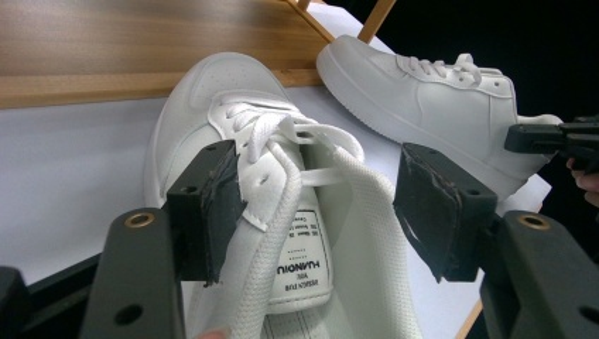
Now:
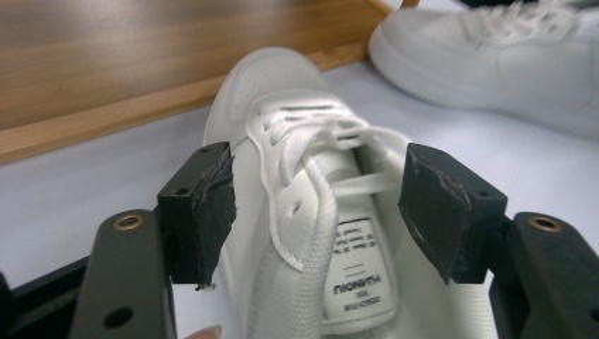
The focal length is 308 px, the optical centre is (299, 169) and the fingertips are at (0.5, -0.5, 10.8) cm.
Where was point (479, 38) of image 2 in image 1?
[406, 69]
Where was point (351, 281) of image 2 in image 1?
[293, 264]
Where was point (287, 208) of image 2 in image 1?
[254, 180]
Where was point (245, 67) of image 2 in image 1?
[208, 64]
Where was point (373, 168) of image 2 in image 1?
[319, 164]
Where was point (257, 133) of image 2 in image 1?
[219, 120]
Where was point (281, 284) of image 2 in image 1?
[242, 244]
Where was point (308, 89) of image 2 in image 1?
[268, 93]
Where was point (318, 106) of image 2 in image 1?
[277, 107]
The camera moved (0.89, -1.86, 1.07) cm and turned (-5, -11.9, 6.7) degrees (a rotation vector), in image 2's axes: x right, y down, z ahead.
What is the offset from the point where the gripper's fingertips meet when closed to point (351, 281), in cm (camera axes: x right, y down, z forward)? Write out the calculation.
In image 1: (293, 264)
Lens distortion: small
Without the rotation = (293, 264) rotated by (5, 11.9, -6.7) degrees = (367, 233)
Parallax in y = 233 − 281 = -48 px
Pixels from centre = 233 − 169 = 64 px
Depth = (focal length × move down − pixels from centre × move ahead) ÷ parallax = (308 × (-1.86) − 64 × 1.07) ÷ (-48) = (-572.88 − 68.48) ÷ (-48) = -641.36 ÷ (-48) = 13.4 cm
Right of the camera = (x − centre x) × depth ÷ focal length = (351 − 299) × 13.4 ÷ 308 = 2.3 cm
Down from the camera = (y − centre y) × depth ÷ focal length = (281 − 169) × 13.4 ÷ 308 = 4.9 cm
From the fingertips = (right, down, depth) − fingertips = (2.3, 4.9, 13.4) − (0.5, -0.5, 10.8) = (1.8, 5.4, 2.6) cm
Between the fingers? no
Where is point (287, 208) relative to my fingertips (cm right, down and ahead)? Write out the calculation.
In image 1: (254, 180)
Lens distortion: small
Without the rotation = (254, 180) rotated by (5, 11.9, -6.7) degrees = (318, 154)
Parallax in y = 154 − 208 = -54 px
Pixels from centre = 154 − 169 = -15 px
Depth = (focal length × move down − pixels from centre × move ahead) ÷ parallax = (308 × (-1.86) − (-15) × 1.07) ÷ (-54) = (-572.88 − (-16.05)) ÷ (-54) = -556.83 ÷ (-54) = 10.3 cm
Right of the camera = (x − centre x) × depth ÷ focal length = (287 − 299) × 10.3 ÷ 308 = -0.4 cm
Down from the camera = (y − centre y) × depth ÷ focal length = (208 − 169) × 10.3 ÷ 308 = 1.3 cm
From the fingertips = (right, down, depth) − fingertips = (-0.4, 1.3, 10.3) − (0.5, -0.5, 10.8) = (-0.9, 1.8, -0.5) cm
Between the fingers? maybe
